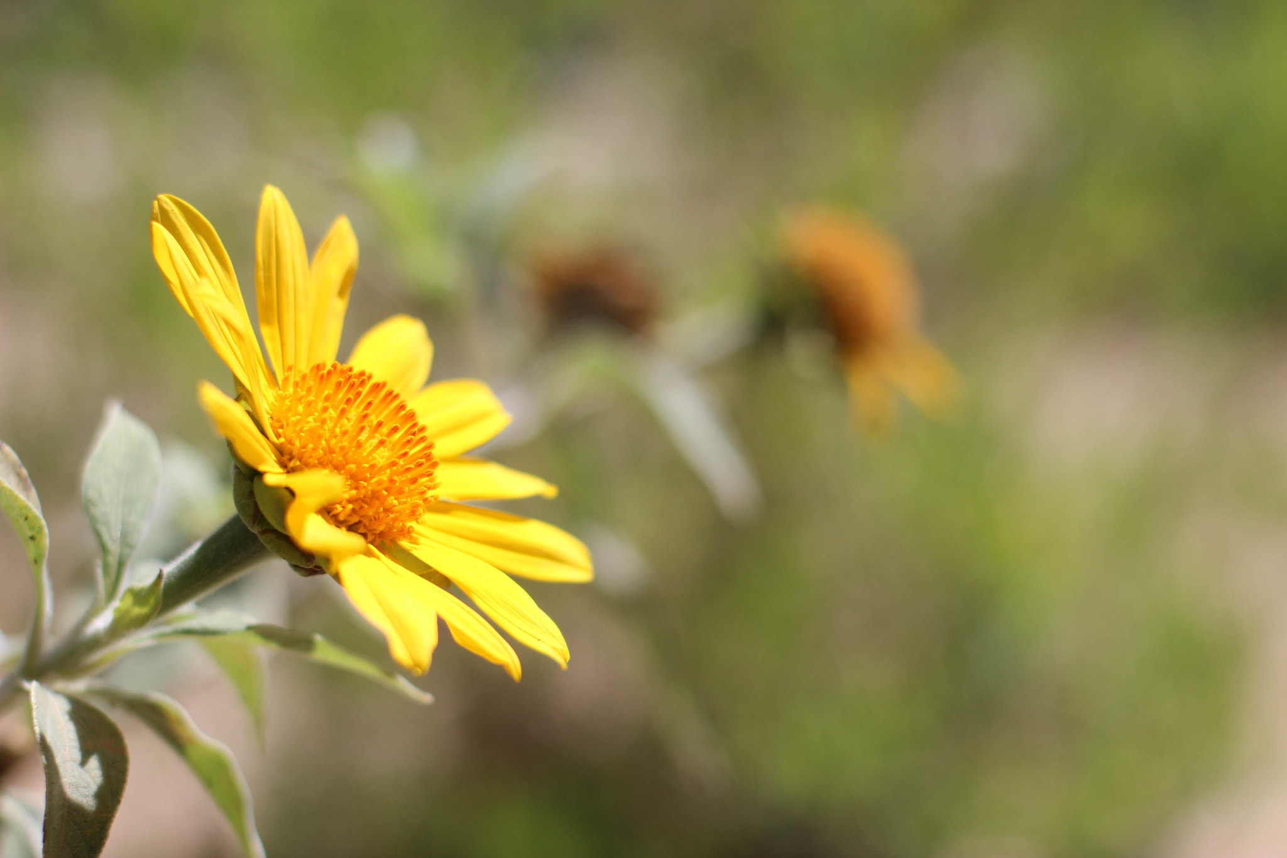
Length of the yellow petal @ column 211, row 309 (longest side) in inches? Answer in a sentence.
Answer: I make the yellow petal @ column 211, row 309 about 1 inch.
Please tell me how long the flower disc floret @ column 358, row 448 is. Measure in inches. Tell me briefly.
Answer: Approximately 1 inch.
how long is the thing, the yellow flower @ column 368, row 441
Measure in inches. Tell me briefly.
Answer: Estimated 3 inches.
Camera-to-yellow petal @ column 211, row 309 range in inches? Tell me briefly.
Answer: 5 inches from the camera.
